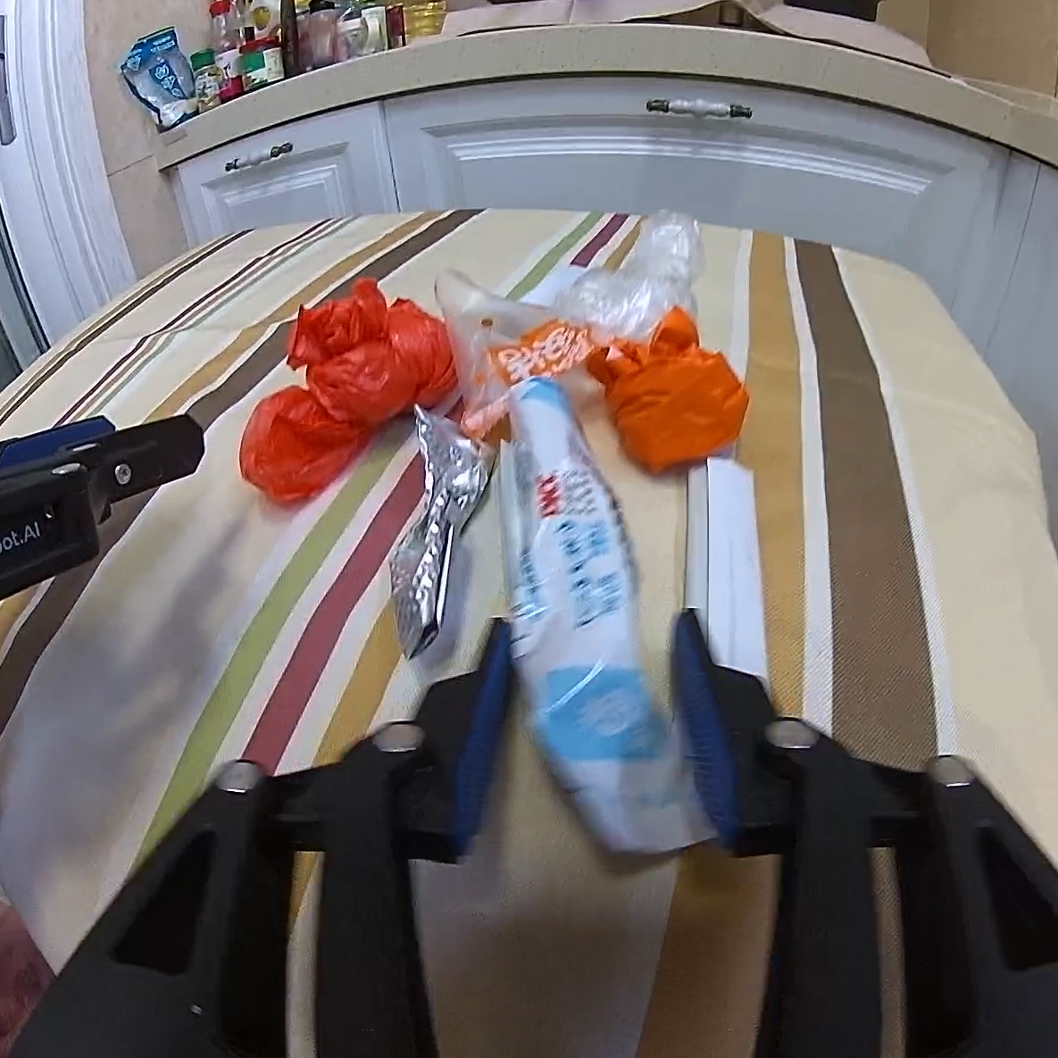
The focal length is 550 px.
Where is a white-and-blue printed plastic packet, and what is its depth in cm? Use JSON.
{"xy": [607, 741], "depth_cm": 9.0}
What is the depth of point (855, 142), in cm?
49.1
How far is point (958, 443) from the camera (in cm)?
18.6
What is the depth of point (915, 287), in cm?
30.9
